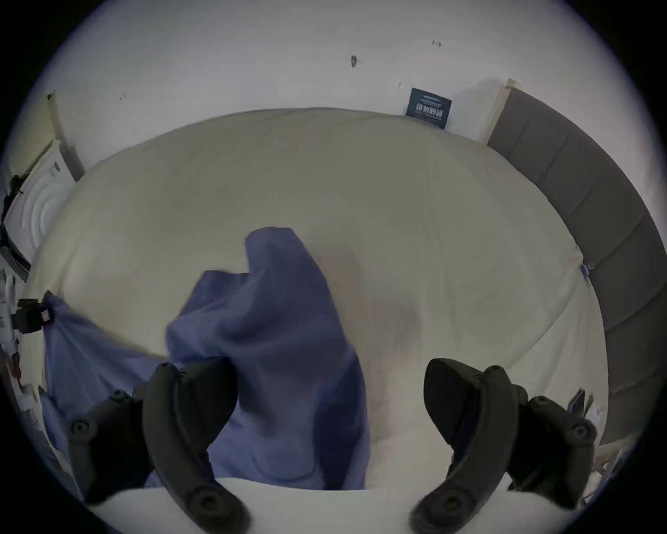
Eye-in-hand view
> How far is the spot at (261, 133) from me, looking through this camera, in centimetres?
About 36cm from the camera.
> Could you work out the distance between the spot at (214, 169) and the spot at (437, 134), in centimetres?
That's roughly 59cm.
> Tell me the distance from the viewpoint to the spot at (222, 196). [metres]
0.24m.
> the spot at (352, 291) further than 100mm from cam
yes
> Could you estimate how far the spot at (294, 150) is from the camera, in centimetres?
Estimated at 31cm.
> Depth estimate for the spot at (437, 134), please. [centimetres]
It's 45cm away.
